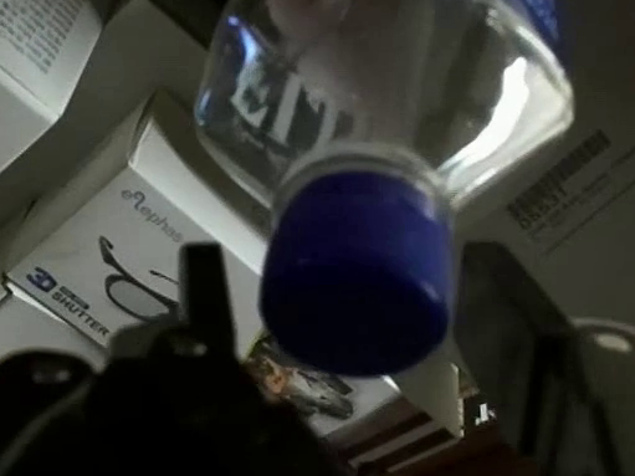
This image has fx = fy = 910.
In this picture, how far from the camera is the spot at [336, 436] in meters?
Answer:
Somewhere near 0.373 m.
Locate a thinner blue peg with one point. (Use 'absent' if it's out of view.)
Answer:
absent
